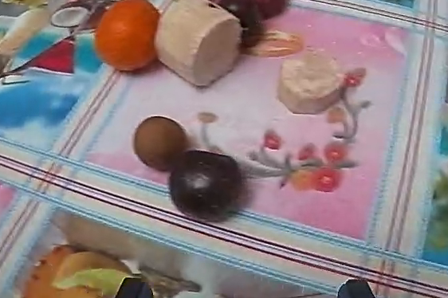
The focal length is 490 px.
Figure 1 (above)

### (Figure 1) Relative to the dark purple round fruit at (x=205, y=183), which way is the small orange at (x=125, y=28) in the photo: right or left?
left

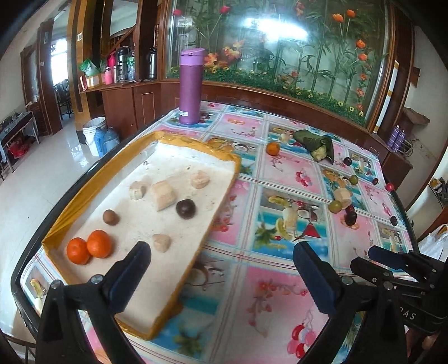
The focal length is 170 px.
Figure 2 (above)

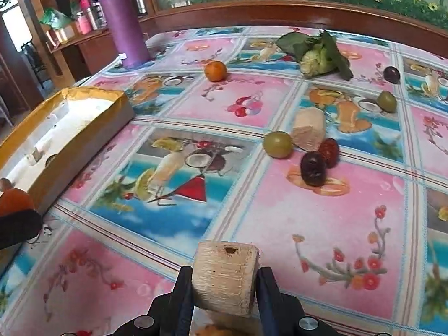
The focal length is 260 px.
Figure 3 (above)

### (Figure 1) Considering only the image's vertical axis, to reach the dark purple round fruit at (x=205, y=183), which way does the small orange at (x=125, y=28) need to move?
down

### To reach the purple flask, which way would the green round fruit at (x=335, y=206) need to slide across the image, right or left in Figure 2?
left

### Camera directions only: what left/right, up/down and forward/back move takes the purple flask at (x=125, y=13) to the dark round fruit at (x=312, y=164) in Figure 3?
25.7 cm right, then 34.6 cm down, then 18.6 cm back

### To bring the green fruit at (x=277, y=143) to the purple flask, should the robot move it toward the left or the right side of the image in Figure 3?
left

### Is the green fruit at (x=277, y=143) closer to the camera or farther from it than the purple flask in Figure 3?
closer

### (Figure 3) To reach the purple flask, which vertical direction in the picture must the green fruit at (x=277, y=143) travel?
up

